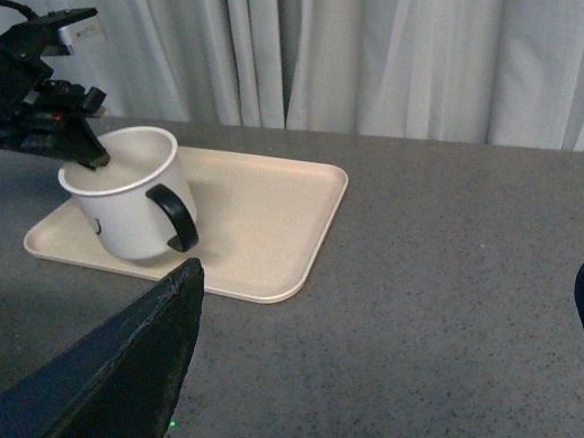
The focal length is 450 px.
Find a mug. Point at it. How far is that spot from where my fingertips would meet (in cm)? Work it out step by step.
Where the fingertips would meet: pixel (388, 273), depth ~ 10.0 cm
Mug: pixel (135, 202), depth ~ 38.0 cm
Forward = object depth - fingertip depth = 38.0 - 10.0 = 28.0 cm
Right of the fingertips ~ -19.3 cm
Down from the fingertips ~ 0.2 cm
Distance = sqrt(forward**2 + right**2 + down**2) = sqrt(28.0**2 + (-19.3)**2 + 0.2**2) = 34.0 cm
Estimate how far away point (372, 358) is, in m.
0.355
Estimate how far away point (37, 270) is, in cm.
44.0
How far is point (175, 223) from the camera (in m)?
0.382
